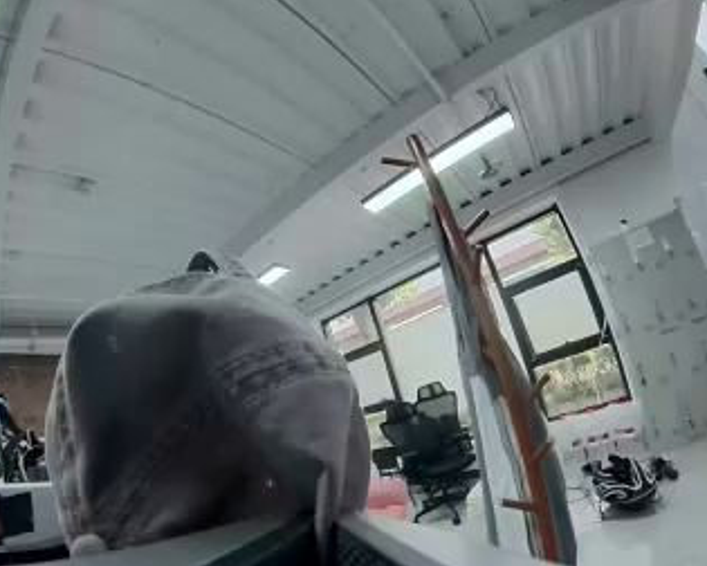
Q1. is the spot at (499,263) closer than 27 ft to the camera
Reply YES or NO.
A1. YES

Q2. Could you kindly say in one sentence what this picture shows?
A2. The picture shows a tilted view of an office-like room with a grey cap in the foreground and a wooden coat stand, black chairs and windows behind it.

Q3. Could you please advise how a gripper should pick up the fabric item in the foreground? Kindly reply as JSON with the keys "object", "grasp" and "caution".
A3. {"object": "grey fabric cap", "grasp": "pinch a fold or edge of the fabric gently and lift it straight up", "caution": "the fabric is soft and may deform, so avoid catching the surface beneath it"}

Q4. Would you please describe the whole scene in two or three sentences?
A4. A grey fabric cap sits close to the camera in a bright indoor room with a white ceiling and lit ceiling lights. Behind it stand a brown wooden coat stand with something hanging from it and black office chairs near large dark-framed windows. On the right, a black and white item lies on the pale floor near a set of light-coloured lockers or cabinets.

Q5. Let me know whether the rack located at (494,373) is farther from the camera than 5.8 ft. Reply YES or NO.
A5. NO

